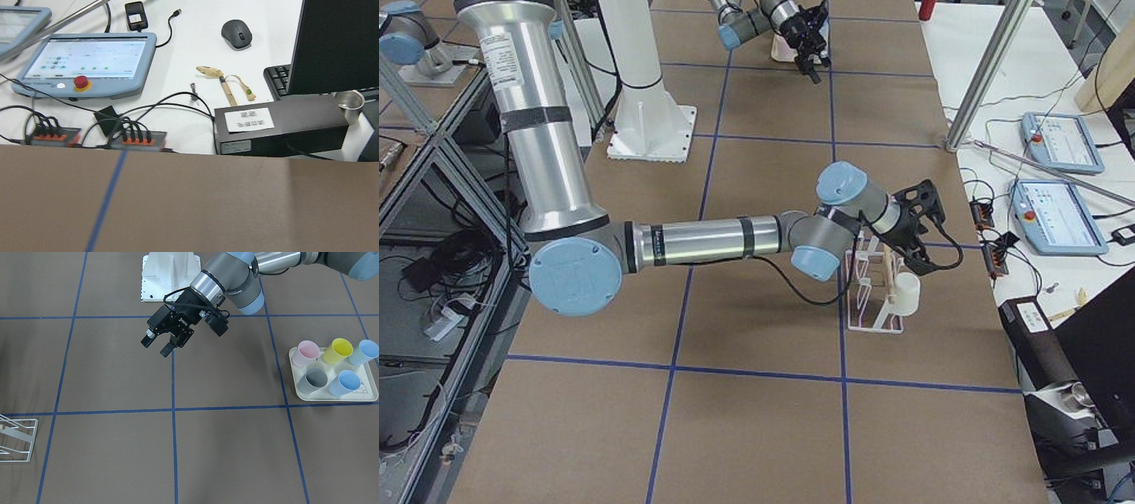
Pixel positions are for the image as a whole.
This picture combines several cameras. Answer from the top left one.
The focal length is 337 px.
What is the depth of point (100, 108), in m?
0.724
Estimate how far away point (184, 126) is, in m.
0.684
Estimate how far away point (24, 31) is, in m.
0.895
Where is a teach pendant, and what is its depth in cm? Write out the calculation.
Location: (85, 62)
Endpoints: (25, 65), (150, 65)
Apparent span = 150 - 25 = 125 px
Physical span ≈ 29.8 cm
Distance from the camera = focal length * physical span / apparent span = 337 * 29.8 / 125 = 80.3 cm
